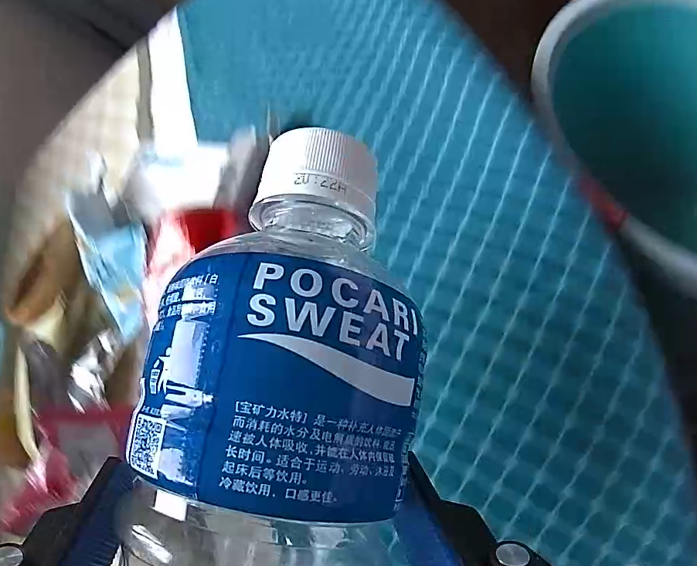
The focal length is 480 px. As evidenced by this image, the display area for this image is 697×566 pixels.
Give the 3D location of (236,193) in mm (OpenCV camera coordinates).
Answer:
(-56, -47, 239)

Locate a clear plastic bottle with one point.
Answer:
(268, 432)

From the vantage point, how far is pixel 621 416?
0.473ft

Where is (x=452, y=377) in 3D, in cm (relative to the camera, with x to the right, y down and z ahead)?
(4.1, 3.6, 18.0)

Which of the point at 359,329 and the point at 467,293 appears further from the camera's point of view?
the point at 467,293

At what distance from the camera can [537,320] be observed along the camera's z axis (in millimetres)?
171

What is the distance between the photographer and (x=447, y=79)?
22.5cm

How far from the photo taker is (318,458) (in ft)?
0.270

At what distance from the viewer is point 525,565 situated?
0.071 metres

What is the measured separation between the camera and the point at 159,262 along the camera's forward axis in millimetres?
209

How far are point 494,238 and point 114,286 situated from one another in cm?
19.8

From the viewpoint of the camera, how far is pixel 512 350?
17.2cm

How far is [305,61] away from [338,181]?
0.690ft

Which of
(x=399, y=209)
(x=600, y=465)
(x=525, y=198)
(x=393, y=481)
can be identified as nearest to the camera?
(x=393, y=481)

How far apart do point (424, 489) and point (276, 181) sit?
80 millimetres

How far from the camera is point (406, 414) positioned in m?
0.098

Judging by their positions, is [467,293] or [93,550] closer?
[93,550]

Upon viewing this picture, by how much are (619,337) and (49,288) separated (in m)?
0.339
